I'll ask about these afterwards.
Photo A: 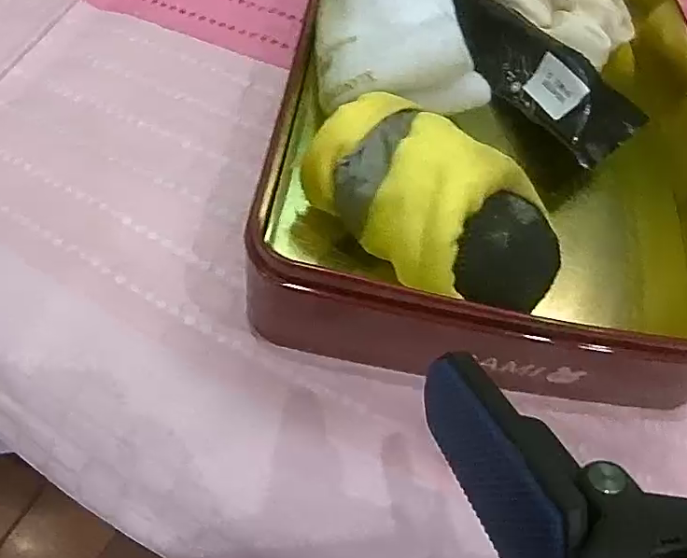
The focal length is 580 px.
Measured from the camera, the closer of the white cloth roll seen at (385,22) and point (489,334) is point (489,334).
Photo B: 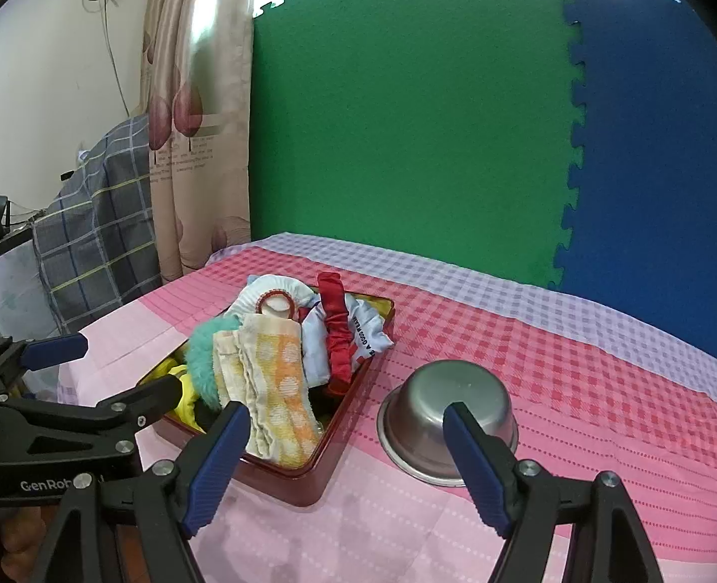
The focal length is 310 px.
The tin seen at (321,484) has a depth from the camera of 18.2 cm.
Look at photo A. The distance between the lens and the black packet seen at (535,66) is 22.1 cm.
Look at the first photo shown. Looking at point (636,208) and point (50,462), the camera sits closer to point (50,462).
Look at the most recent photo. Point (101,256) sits 66.0 cm from the camera.
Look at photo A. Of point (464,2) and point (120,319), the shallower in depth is point (120,319).
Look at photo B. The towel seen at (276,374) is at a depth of 22.3 cm.
